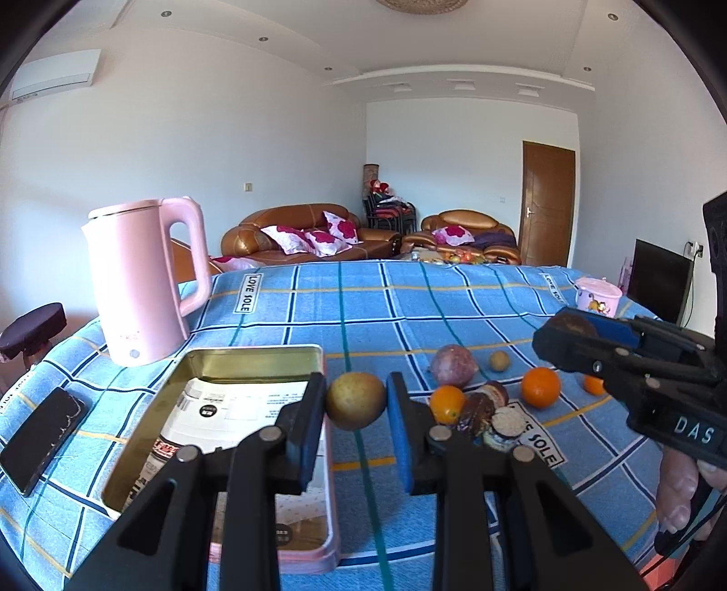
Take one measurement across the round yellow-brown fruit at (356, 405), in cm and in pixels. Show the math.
True size ≈ 2.4 cm
Opposite edges: (355, 430), (358, 372)
Size in pixels = sqrt((358 - 355)^2 + (430 - 372)^2) = 58 px
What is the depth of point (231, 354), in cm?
26.6
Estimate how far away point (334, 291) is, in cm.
45.9
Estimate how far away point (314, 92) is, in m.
2.870
